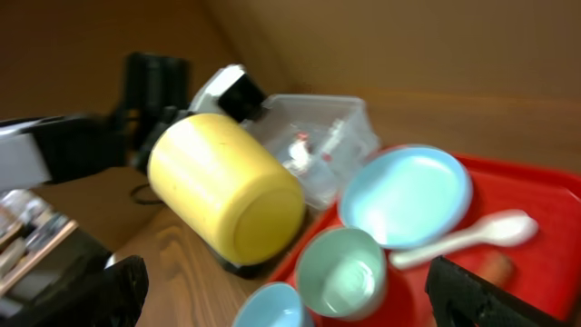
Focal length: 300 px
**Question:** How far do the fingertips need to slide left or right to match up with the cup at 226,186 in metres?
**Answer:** left by 0.031 m

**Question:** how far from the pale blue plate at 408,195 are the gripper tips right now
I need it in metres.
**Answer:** around 0.389 m

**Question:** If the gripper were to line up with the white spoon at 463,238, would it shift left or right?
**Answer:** right

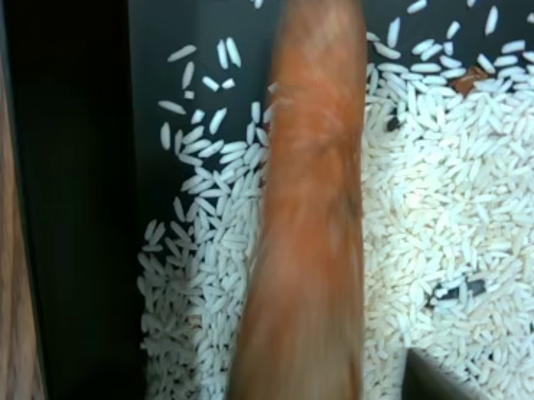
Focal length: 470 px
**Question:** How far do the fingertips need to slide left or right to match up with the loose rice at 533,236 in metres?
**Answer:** right by 0.075 m

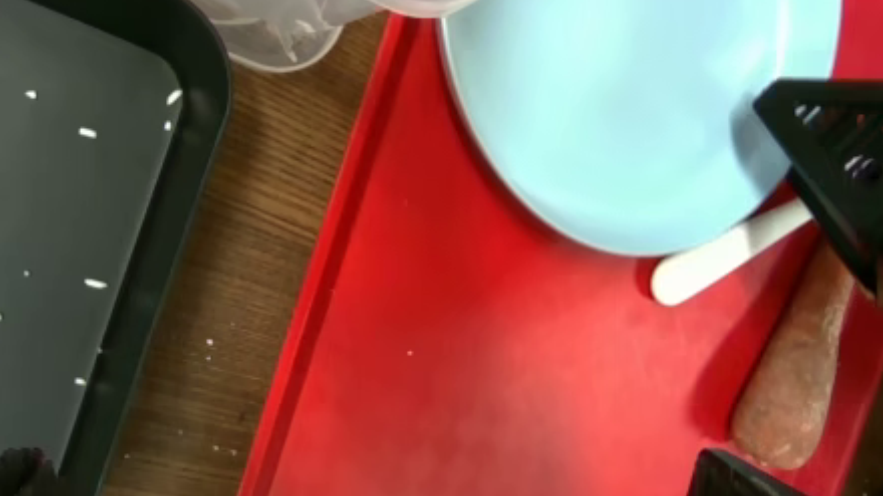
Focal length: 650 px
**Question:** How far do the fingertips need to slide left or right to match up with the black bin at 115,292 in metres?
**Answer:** left by 0.082 m

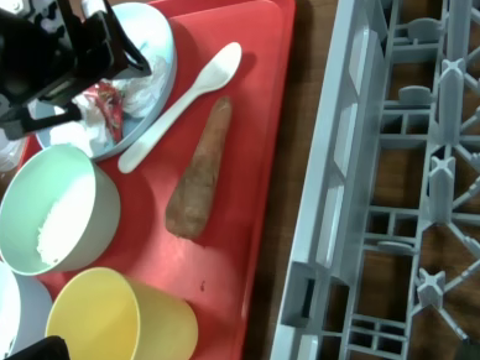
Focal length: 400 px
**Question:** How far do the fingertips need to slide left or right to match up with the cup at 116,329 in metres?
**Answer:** left by 0.107 m

